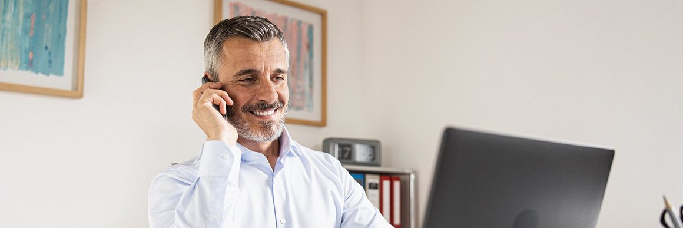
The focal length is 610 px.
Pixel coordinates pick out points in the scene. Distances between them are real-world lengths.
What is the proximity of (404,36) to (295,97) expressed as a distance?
682 mm

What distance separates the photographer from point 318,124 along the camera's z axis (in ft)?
10.3

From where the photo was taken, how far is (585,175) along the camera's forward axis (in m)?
1.04

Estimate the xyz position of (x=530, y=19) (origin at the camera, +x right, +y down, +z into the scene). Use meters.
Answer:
(0.80, -0.40, 2.59)

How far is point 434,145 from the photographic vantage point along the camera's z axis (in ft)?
9.75

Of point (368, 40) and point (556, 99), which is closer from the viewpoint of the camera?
point (556, 99)

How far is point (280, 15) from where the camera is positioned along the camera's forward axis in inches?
123

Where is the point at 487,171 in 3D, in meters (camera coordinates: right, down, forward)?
(0.20, 0.08, 0.84)

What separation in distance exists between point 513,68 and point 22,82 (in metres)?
1.97

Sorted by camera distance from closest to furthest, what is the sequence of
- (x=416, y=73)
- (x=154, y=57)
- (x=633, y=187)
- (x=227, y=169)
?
1. (x=227, y=169)
2. (x=633, y=187)
3. (x=154, y=57)
4. (x=416, y=73)

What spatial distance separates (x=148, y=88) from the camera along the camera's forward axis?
2.60 meters

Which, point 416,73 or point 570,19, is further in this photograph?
point 416,73

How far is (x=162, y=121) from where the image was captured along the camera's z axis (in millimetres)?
2619

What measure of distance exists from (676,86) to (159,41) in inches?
79.9

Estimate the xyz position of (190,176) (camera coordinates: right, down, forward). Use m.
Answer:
(-0.40, 0.16, 1.61)

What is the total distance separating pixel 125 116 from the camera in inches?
99.3

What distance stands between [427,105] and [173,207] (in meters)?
1.80

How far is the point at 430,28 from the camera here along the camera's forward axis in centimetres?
312

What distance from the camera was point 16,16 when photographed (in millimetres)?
2311

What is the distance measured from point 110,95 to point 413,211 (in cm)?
149

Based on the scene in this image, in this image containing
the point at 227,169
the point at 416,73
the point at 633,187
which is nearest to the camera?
the point at 227,169

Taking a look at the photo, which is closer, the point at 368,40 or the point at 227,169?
the point at 227,169

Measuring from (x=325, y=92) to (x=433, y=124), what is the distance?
23.4 inches
